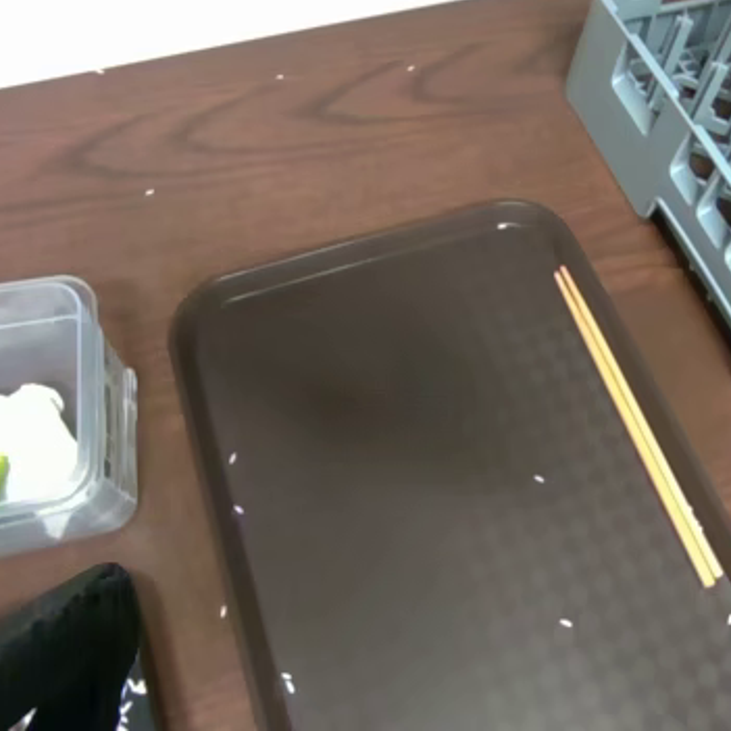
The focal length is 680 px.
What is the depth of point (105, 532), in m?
0.407
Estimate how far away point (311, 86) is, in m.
0.586
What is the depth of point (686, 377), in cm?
48.4
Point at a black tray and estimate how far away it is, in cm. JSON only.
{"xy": [469, 596], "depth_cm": 40.4}
